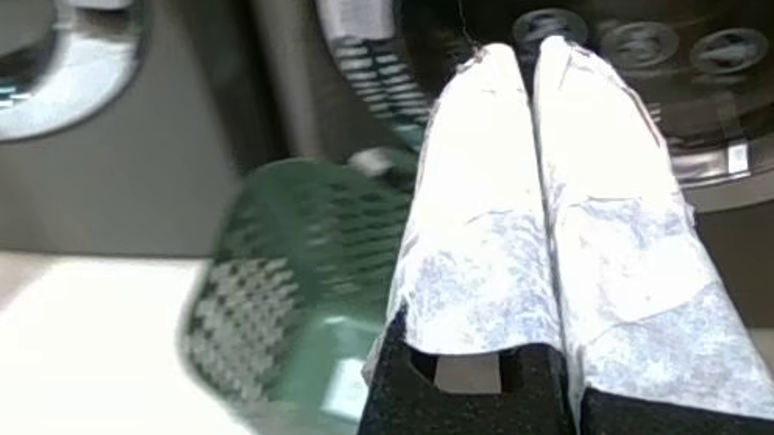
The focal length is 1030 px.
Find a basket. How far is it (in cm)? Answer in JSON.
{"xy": [295, 287], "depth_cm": 120.3}
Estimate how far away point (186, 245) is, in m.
1.313
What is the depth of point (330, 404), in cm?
123.0
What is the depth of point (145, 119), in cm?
106.8
